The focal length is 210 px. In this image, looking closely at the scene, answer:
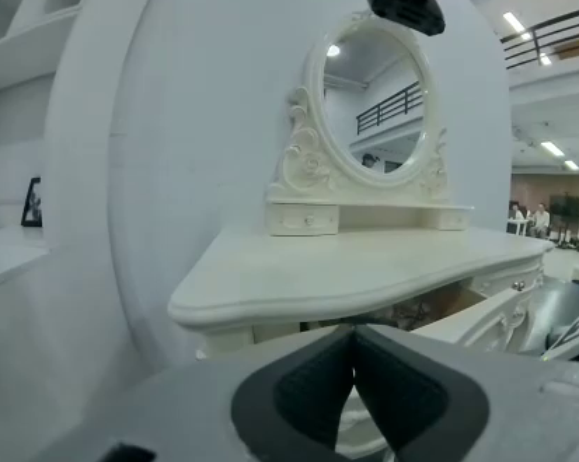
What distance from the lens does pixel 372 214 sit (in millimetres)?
635

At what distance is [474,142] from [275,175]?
3.207 feet

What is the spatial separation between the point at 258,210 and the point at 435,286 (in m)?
0.51

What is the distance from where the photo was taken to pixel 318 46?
54.3 centimetres

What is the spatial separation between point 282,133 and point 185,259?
46.6 centimetres

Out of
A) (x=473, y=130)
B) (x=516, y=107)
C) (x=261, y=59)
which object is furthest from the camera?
(x=516, y=107)

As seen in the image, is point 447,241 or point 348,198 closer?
point 447,241

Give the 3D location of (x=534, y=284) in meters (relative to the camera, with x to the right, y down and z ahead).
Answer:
(0.703, 0.177, 0.347)

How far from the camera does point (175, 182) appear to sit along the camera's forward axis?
594 millimetres

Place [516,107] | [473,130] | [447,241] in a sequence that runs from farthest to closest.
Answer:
[516,107] > [473,130] > [447,241]

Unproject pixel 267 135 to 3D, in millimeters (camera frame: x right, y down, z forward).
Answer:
(-75, -280, 605)

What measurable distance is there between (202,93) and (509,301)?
2.788 feet

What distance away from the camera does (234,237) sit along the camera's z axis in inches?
20.13

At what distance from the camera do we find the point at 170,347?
666 millimetres

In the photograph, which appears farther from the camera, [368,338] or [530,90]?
[530,90]

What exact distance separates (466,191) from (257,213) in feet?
3.06

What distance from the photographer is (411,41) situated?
55.4cm

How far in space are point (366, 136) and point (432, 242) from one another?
0.43 metres

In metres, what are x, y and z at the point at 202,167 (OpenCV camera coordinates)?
(-0.251, -0.176, 0.597)

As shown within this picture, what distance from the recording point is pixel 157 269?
62.5 centimetres

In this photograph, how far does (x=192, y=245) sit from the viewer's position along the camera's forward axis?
0.63m

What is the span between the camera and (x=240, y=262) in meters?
0.34

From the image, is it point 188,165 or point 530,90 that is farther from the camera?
point 530,90
